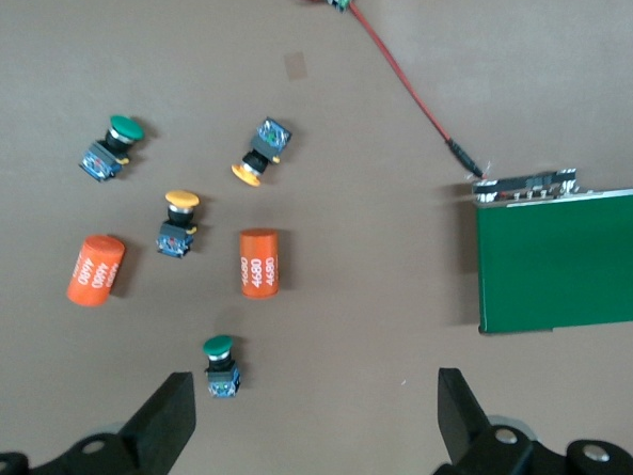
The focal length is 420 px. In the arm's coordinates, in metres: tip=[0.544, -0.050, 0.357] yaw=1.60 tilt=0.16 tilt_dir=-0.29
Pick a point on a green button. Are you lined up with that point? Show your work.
Green button: at (124, 125)
Where the gripper would land: (350, 203)
Error right in the image ≈ -0.264 m
Error up in the image ≈ 0.104 m
Image right, in the arm's axes = (cos(yaw), sin(yaw)) = (cos(1.60), sin(1.60)) = (-0.029, 1.000)
Image up, in the arm's axes = (-sin(yaw), cos(yaw)) = (-1.000, -0.029)
Move = error right · image right + error up · image up = -0.264 · (-0.029, 1.000) + 0.104 · (-1.000, -0.029) = (-0.096, -0.267) m
Target = tip + move = (0.544, -0.050) + (-0.096, -0.267) = (0.448, -0.317) m
Length of the move = √((-0.096)² + (-0.267)²) = 0.284 m
Lined up (within 0.02 m)? 0.284 ≥ 0.02, so no
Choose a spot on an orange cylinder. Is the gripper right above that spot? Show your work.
Orange cylinder: at (100, 255)
Where the gripper would land: (350, 203)
Error right in the image ≈ -0.307 m
Error up in the image ≈ -0.051 m
Image right, in the arm's axes = (cos(yaw), sin(yaw)) = (cos(1.60), sin(1.60)) = (-0.029, 1.000)
Image up, in the arm's axes = (-sin(yaw), cos(yaw)) = (-1.000, -0.029)
Move = error right · image right + error up · image up = -0.307 · (-0.029, 1.000) + (-0.051) · (-1.000, -0.029) = (0.060, -0.306) m
Target = tip + move = (0.544, -0.050) + (0.060, -0.306) = (0.604, -0.356) m
Length of the move = √(0.060² + (-0.306)²) = 0.312 m
Lined up (within 0.02 m)? 0.312 ≥ 0.02, so no
